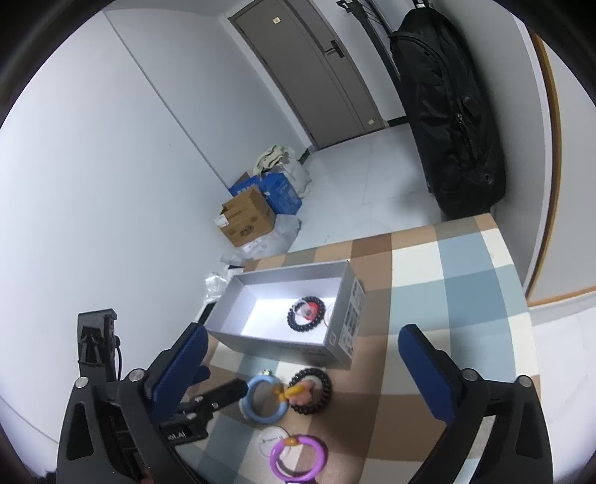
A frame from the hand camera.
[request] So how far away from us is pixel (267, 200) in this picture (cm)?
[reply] 129.5 cm
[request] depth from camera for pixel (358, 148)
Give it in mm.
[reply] 1878 mm
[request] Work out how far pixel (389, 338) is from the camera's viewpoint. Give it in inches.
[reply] 8.2 in
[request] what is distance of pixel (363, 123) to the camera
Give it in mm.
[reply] 2034 mm
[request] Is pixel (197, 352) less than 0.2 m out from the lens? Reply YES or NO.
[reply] YES
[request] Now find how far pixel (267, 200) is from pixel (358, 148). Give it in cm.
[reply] 113.6 cm
